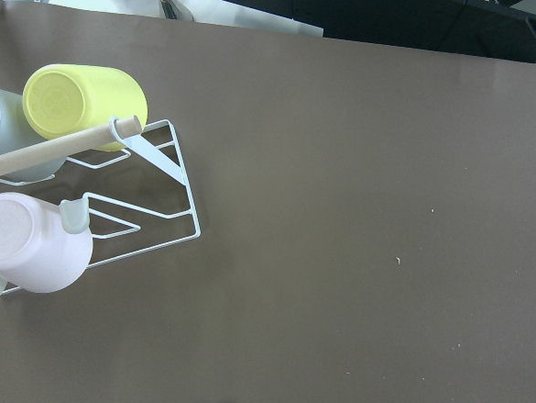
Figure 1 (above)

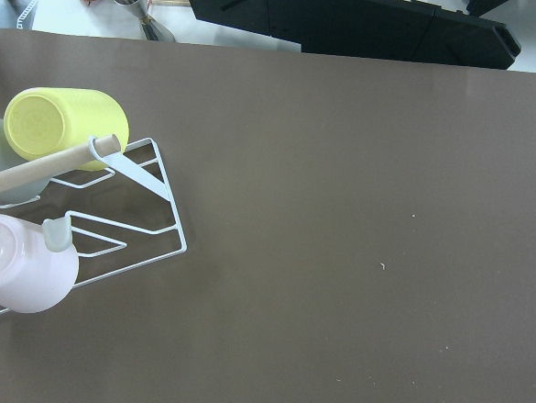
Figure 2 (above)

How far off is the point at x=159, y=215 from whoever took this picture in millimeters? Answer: 470 mm
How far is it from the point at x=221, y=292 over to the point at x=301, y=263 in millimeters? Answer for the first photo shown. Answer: 89 mm
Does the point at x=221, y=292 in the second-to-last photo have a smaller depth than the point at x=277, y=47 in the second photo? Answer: yes
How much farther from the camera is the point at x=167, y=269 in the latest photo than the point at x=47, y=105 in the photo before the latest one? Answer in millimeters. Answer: 144 mm
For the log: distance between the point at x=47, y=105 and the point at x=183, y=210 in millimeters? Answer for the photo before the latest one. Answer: 180 mm
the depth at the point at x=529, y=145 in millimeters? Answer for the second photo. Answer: 458 mm
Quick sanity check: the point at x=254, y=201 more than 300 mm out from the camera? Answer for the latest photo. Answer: yes
